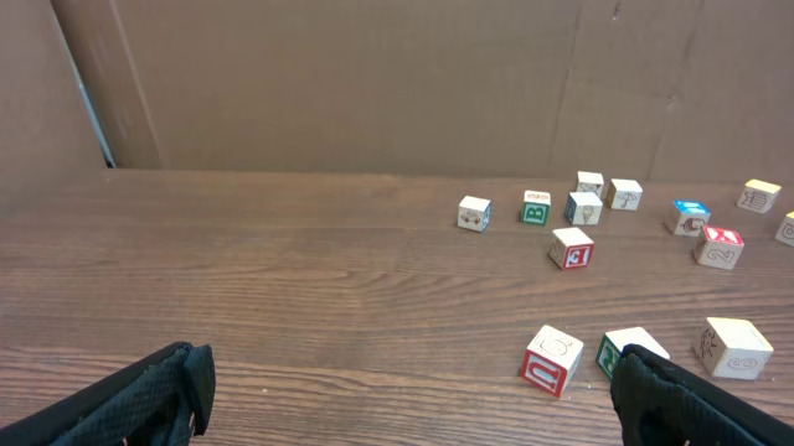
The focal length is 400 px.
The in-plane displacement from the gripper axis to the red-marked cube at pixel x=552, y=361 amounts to 10.5cm to the right and 13.0cm down.
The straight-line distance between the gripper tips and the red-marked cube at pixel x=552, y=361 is 21.3cm.
